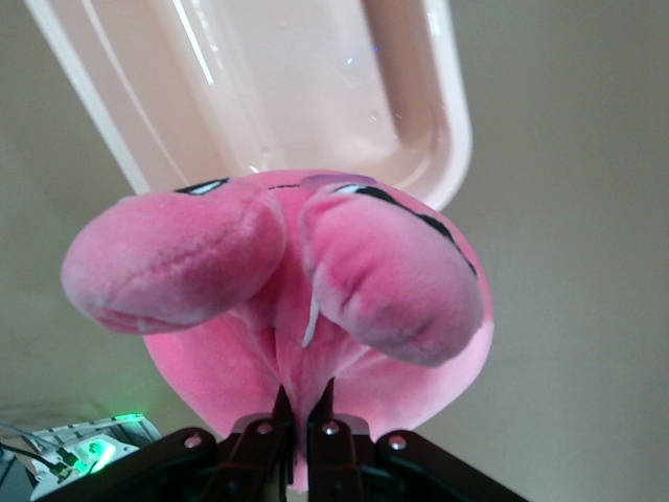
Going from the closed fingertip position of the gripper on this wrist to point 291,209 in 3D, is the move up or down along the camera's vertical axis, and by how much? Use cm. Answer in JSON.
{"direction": "up", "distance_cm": 7.4}

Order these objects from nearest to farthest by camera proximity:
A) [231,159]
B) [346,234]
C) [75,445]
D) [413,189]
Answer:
[346,234], [413,189], [231,159], [75,445]

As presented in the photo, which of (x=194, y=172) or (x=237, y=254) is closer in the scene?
(x=237, y=254)

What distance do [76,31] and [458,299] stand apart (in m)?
0.30

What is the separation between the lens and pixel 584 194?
0.42 metres

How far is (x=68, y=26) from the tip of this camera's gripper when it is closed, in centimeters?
27.4

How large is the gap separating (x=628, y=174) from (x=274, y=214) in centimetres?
43.1

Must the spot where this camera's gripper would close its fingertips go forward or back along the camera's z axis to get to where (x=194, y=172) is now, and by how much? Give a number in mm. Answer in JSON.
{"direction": "forward", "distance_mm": 212}

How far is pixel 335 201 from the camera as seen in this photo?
4.68 inches

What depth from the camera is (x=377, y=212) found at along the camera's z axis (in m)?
0.11

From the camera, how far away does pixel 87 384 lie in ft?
1.93

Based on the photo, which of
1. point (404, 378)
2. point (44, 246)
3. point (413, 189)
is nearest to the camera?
point (404, 378)

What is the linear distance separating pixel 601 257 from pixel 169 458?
19.35 inches

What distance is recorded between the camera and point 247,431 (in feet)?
0.38

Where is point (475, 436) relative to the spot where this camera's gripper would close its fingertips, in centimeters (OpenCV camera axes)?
(21.4, 21.1, 42.8)

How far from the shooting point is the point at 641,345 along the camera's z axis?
1.655ft

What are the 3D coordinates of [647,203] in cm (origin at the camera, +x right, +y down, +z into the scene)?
(32.7, -5.2, 42.2)

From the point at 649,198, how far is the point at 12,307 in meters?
0.78

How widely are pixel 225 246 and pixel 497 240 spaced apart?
0.40 m

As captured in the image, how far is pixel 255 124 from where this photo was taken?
15.64 inches

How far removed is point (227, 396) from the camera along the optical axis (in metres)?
0.15

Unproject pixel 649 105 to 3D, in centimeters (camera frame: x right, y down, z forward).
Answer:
(29.6, -14.0, 38.0)

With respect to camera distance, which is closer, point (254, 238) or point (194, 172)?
point (254, 238)

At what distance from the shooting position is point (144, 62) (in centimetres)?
33.2

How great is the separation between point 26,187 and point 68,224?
56mm

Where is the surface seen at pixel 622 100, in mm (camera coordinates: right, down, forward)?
(270, -143, 379)

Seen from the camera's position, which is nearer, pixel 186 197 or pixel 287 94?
pixel 186 197
